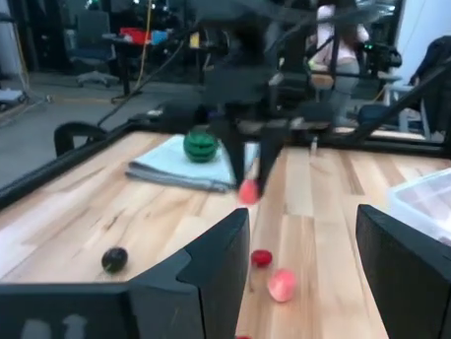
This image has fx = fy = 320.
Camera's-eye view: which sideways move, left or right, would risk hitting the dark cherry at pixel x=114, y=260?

left

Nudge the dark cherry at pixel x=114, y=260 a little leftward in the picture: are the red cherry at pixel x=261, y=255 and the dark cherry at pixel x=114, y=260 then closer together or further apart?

further apart

